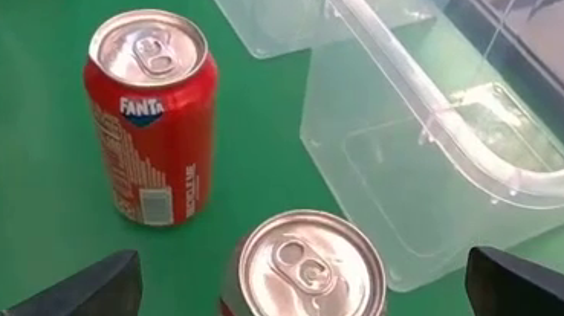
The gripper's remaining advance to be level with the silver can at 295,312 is 2.1 in.
